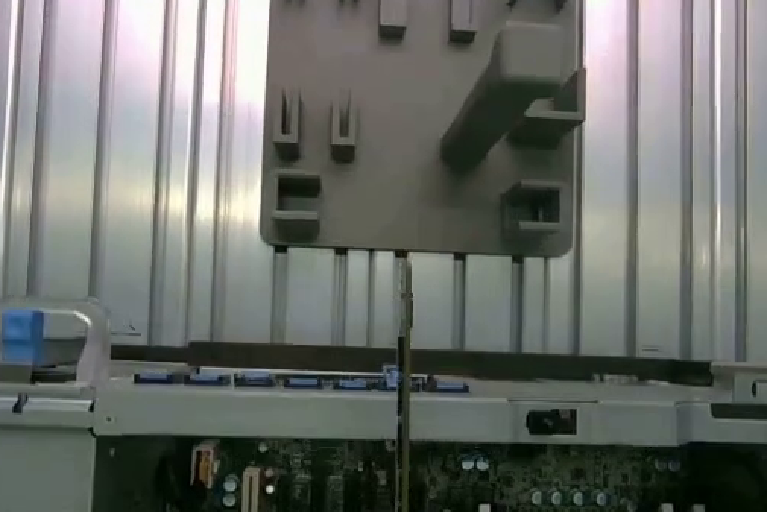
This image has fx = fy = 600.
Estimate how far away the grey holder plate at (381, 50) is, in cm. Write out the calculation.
Actual size ≈ 20.2 cm
Edges: (267, 87), (584, 97)
Apparent size = sqrt((584 - 267)^2 + (97 - 87)^2) = 317 px
Distance = focal length * actual size / apparent size = 600 * 20.2 / 317 = 38.2 cm
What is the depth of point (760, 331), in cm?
41.1
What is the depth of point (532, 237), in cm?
40.0
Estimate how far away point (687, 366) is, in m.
0.374
